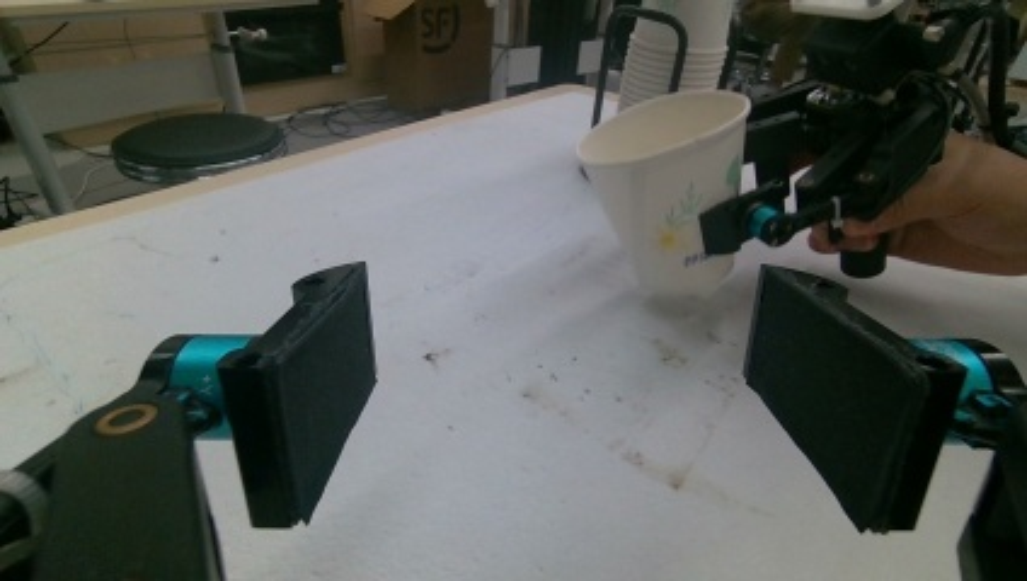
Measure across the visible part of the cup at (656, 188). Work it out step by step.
Real size ≈ 6.5 cm
Opposite edges: (593, 182), (732, 197)
Apparent size = √((732 - 593)² + (197 - 182)²) = 140 px
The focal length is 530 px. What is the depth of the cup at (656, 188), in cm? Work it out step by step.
Distance from the camera = focal length × real size / apparent size = 530 × 6.5 / 140 = 24.6 cm
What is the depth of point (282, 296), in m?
0.281
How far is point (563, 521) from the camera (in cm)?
18.3
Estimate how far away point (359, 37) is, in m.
2.789
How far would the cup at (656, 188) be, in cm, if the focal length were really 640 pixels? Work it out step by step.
Distance from the camera = focal length × real size / apparent size = 640 × 6.5 / 140 = 29.7 cm
